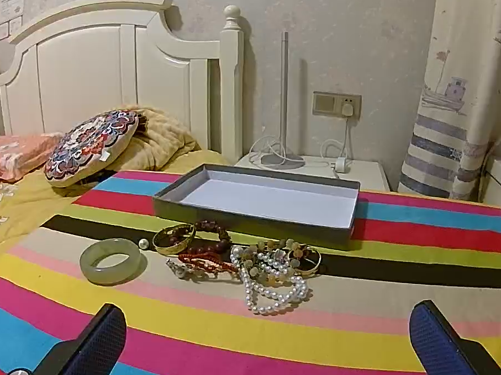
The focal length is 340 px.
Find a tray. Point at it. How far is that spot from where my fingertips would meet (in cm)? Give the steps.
Where the fingertips would meet: at (271, 306), depth: about 12.9 cm
Tray: at (310, 209), depth: about 53.6 cm
Forward = object depth - fingertip depth = 53.6 - 12.9 = 40.7 cm
Right of the fingertips: about 6.5 cm
Down from the fingertips: about -4.2 cm
Straight-line distance = sqrt(forward^2 + right^2 + down^2) = sqrt(40.7^2 + 6.5^2 + (-4.2)^2) = 41.4 cm
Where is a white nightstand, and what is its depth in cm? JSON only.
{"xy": [369, 175], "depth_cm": 111.2}
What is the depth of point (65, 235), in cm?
45.4
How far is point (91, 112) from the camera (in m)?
1.369
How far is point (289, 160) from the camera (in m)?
1.186
